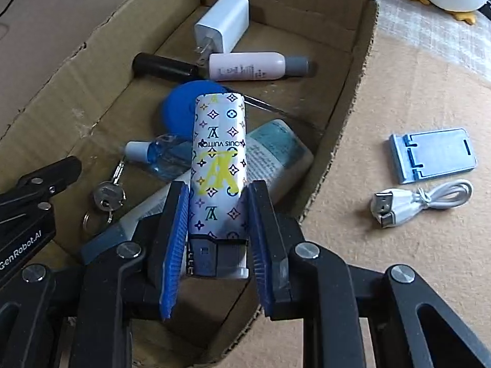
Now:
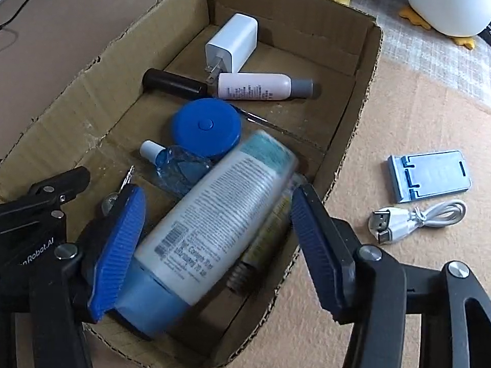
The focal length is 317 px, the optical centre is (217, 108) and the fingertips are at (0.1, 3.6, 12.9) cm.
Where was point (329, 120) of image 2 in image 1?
[326, 98]
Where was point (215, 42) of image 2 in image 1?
[204, 22]
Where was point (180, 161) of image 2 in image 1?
[173, 145]
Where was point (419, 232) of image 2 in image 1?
[424, 214]
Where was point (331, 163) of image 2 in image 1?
[329, 143]
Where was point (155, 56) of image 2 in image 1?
[145, 40]
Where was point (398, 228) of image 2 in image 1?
[401, 210]
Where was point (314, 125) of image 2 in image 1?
[311, 104]
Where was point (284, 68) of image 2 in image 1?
[278, 46]
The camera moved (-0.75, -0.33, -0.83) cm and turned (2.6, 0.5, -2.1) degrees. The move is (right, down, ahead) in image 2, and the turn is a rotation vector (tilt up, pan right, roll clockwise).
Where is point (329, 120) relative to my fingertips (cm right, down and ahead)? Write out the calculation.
Match in image 1: (326, 98)
Lens distortion: small
Without the rotation = (326, 98) rotated by (-2.6, -0.5, 2.1) degrees = (323, 116)
Disparity in x = 323 - 329 = -6 px, too small to triangulate
Depth by eye: about 23.1 cm
Right of the camera: about 8.5 cm
Down from the camera: about 0.9 cm
Offset = (right, down, depth) - fingertips = (8.5, 0.9, 23.1) - (0.1, 3.6, 12.9) = (8.4, -2.7, 10.2) cm
Would the fingertips close on that exact spot? no
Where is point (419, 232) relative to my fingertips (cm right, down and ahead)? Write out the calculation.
Match in image 1: (424, 214)
Lens distortion: too large to triangulate
Depth by eye: about 17.9 cm
Right of the camera: about 14.4 cm
Down from the camera: about 8.8 cm
Offset = (right, down, depth) - fingertips = (14.4, 8.8, 17.9) - (0.1, 3.6, 12.9) = (14.3, 5.2, 5.0) cm
Would the fingertips close on that exact spot? no
